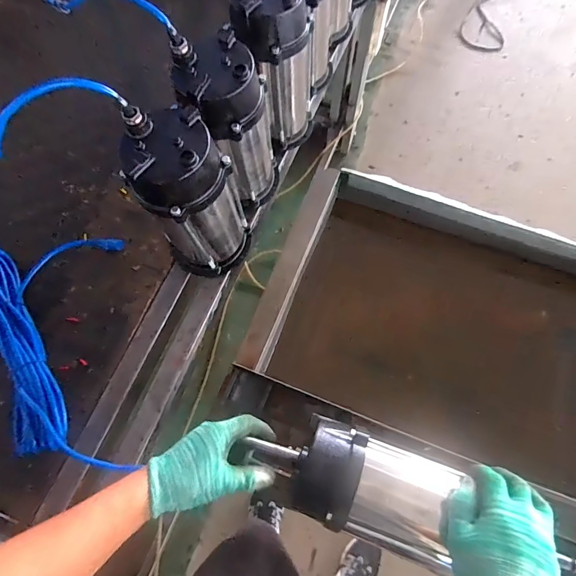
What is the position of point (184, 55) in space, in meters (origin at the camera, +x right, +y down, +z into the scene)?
(-0.132, -0.297, 0.488)

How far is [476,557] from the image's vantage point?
15.03 inches

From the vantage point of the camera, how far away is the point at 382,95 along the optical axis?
183.1cm

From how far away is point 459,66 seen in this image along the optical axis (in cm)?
184.2

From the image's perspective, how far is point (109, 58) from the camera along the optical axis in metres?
0.853

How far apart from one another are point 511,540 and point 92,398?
0.573m

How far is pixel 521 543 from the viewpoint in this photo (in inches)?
14.92

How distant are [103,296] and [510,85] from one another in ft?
6.516

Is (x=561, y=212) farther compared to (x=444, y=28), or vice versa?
(x=444, y=28)

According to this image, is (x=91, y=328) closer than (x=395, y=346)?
Yes

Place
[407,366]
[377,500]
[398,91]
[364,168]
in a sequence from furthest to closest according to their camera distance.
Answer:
[398,91] → [364,168] → [407,366] → [377,500]

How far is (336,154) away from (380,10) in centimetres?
58.5

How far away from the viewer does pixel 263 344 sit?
62.7cm

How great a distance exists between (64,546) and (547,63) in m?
2.452

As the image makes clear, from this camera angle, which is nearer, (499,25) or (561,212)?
(561,212)

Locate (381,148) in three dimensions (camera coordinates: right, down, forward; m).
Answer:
(0.408, -0.608, 1.660)

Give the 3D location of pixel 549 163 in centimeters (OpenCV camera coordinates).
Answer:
(111.8, -53.2, 163.4)

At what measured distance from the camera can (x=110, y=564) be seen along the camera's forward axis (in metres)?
1.001

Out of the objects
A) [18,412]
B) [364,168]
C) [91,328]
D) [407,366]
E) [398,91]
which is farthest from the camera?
[398,91]

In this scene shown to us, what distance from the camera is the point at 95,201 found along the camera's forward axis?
2.320 ft

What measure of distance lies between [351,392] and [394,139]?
1.252 metres

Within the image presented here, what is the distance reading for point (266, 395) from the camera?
0.585 metres

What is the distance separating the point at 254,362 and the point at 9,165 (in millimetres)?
655
